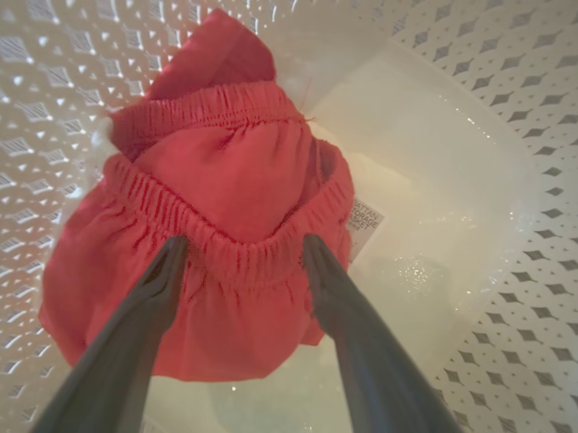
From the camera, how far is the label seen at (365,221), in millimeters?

168 mm

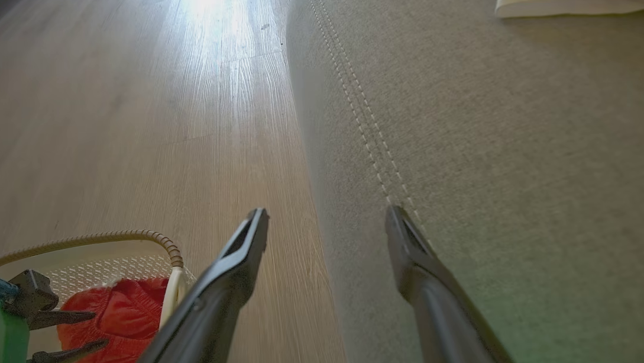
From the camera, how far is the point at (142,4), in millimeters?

1156 mm

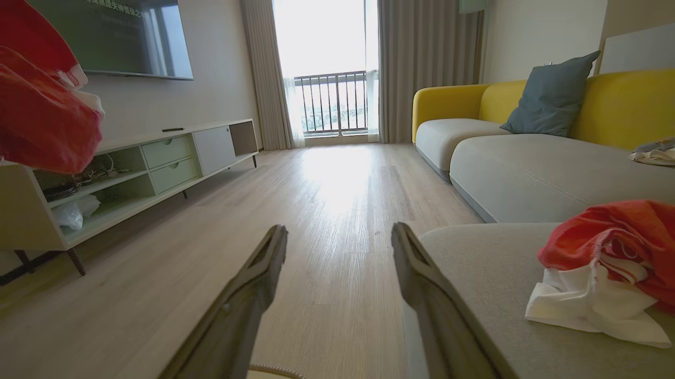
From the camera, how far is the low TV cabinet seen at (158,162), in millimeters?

1455 mm

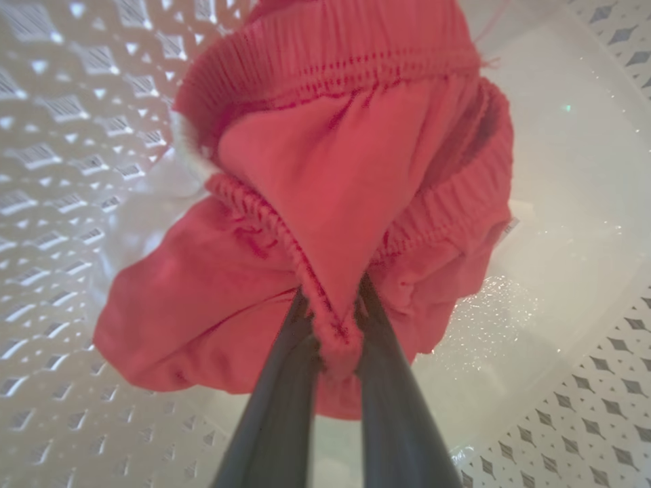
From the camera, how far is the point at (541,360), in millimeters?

161 mm

